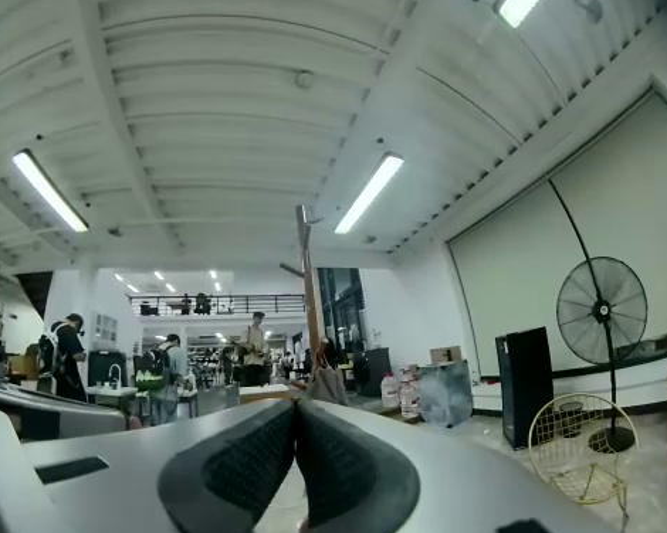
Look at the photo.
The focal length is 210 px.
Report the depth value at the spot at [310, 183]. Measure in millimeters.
2559 mm
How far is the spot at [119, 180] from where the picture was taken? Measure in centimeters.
164.6 cm
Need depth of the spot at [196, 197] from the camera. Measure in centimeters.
229.6 cm
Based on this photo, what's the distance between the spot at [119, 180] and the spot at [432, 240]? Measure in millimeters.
4653 mm
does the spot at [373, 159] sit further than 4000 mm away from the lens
no
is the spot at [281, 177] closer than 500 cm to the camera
yes
